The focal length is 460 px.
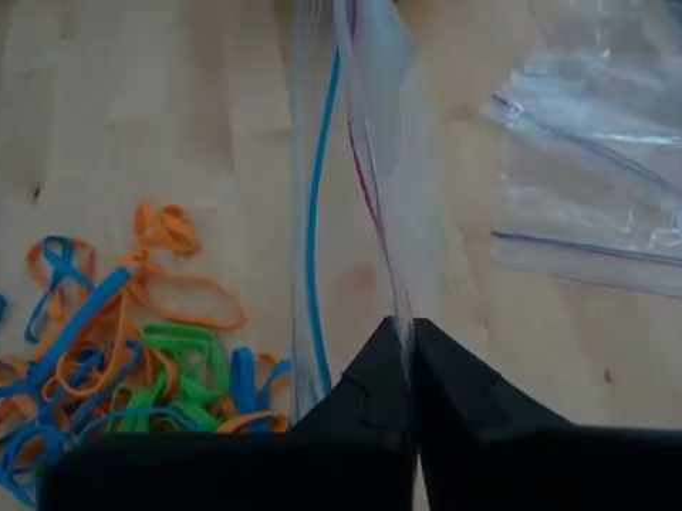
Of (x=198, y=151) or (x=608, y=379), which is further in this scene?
(x=198, y=151)

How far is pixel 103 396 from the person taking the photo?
238mm

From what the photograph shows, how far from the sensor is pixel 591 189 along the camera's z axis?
281 millimetres

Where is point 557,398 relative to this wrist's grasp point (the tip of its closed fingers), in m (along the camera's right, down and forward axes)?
(0.098, 0.055, 0.126)

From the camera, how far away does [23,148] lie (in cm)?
33.3

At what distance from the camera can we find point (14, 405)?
0.804ft

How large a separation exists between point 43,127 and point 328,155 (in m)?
0.21

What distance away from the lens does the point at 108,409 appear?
23.5 centimetres

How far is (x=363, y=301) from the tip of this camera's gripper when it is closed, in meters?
0.16

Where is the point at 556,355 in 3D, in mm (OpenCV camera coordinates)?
(116, 54, 243)

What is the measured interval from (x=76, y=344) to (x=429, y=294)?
19.6 centimetres

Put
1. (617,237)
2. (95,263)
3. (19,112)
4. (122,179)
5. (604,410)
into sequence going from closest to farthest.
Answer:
(604,410)
(617,237)
(95,263)
(122,179)
(19,112)

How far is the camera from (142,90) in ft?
1.14

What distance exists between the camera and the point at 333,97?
329mm

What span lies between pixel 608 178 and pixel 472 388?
0.27m

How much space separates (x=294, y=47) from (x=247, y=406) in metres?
0.27

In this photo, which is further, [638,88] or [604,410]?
[638,88]

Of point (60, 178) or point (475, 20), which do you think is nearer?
point (60, 178)

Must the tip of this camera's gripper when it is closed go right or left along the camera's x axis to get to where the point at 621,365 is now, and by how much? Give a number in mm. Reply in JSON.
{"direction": "right", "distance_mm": 134}

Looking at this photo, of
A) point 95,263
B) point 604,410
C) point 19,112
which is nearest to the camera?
point 604,410

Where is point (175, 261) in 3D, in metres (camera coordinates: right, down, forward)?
(-0.101, 0.004, 0.285)

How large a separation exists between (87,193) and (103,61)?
0.12m

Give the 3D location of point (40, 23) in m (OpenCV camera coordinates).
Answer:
(-0.248, -0.192, 0.387)

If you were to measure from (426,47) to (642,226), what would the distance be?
19.6 cm

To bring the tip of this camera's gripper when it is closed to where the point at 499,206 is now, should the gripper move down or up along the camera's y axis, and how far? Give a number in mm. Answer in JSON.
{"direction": "up", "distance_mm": 49}

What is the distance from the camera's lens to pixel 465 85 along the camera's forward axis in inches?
12.77

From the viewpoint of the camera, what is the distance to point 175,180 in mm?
310
